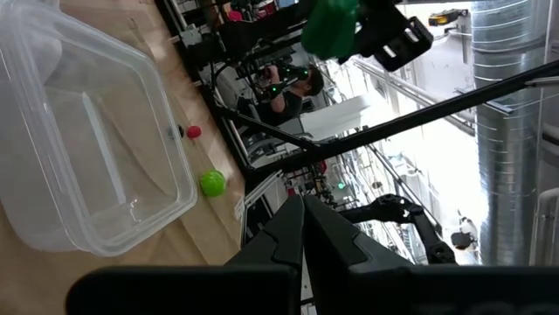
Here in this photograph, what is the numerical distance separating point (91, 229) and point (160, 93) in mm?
185

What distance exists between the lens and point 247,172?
0.83 metres

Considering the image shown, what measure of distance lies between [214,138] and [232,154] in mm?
114

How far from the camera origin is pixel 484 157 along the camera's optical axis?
8.751 ft

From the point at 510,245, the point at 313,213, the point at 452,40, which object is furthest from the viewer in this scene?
the point at 452,40

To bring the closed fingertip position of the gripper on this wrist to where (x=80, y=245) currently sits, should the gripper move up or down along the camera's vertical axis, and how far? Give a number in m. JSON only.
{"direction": "down", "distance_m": 0.032}

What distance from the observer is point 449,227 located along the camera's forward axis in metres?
3.88

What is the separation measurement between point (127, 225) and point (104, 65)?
0.16m

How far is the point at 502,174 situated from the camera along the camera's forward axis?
2.60 meters

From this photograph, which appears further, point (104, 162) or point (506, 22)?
point (506, 22)

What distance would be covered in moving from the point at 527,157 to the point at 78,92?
3203mm

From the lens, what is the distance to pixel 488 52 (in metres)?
2.17

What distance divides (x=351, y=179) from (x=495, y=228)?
2069 mm

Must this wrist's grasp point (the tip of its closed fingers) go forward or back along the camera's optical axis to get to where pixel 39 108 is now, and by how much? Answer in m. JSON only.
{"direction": "forward", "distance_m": 0.050}

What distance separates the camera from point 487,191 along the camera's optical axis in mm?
2815

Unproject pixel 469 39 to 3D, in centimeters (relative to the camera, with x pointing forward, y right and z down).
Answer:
(295.4, 198.7, -126.7)

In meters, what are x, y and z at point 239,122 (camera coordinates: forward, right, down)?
(0.765, -0.112, -0.100)

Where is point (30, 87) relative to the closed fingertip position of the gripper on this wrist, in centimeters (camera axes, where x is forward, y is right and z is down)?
(5.0, -15.3, -6.1)

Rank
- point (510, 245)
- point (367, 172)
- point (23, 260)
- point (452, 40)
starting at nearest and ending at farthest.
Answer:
point (23, 260), point (510, 245), point (452, 40), point (367, 172)

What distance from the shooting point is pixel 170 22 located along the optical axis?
645mm

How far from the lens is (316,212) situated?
8.8cm

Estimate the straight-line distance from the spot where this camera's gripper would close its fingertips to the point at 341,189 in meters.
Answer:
4.67

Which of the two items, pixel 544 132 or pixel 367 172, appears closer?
pixel 544 132

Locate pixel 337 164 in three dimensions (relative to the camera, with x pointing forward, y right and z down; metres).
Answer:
(4.701, 0.935, 0.080)

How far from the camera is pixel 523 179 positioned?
2564 millimetres

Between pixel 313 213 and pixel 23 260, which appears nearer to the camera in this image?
pixel 313 213

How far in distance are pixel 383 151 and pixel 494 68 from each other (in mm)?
2402
